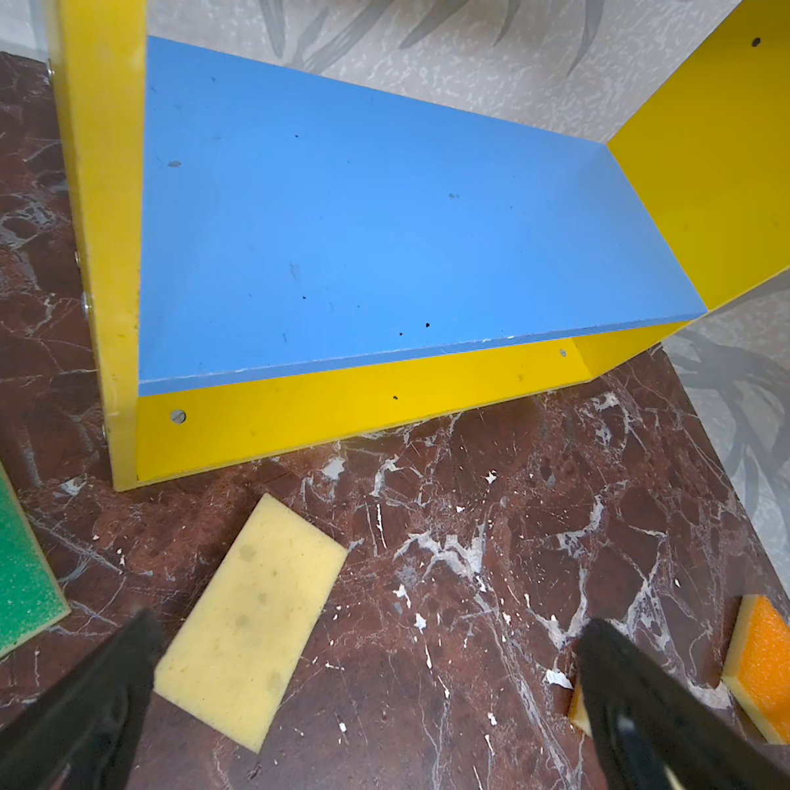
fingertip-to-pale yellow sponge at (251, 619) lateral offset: 6.6 cm left
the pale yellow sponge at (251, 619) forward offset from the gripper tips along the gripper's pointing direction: 11.9 cm
